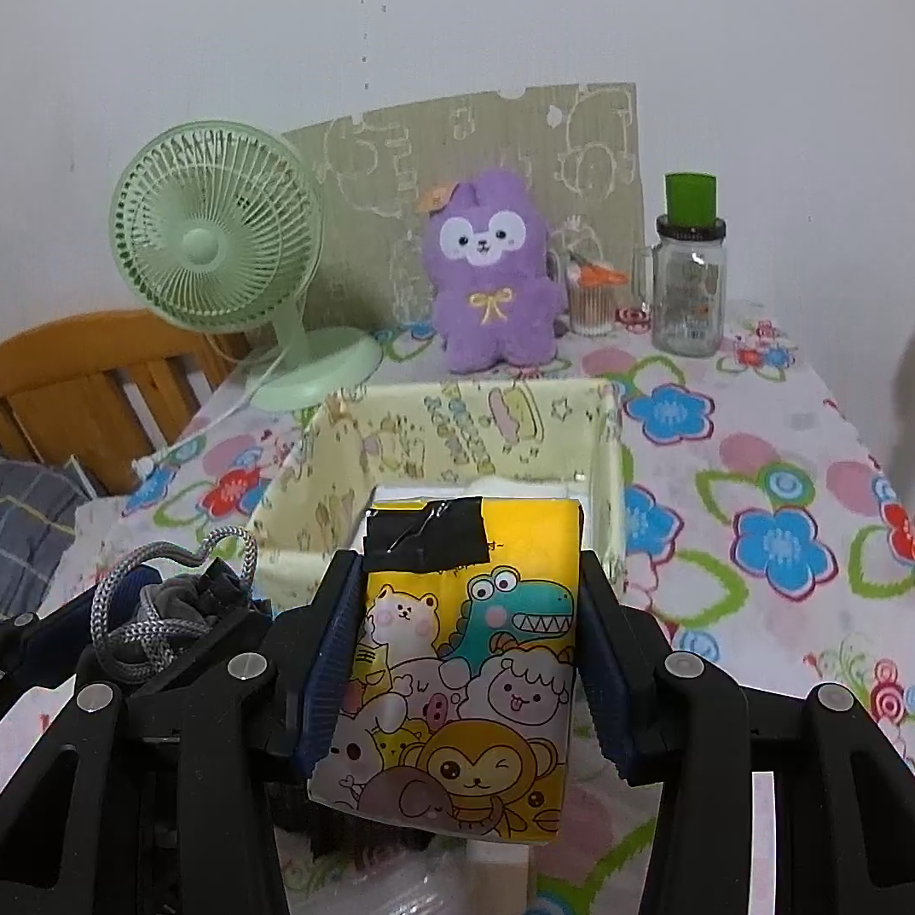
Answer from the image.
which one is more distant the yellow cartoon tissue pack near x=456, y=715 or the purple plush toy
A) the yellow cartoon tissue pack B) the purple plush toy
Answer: B)
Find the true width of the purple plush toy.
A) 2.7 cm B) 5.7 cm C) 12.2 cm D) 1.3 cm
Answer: C)
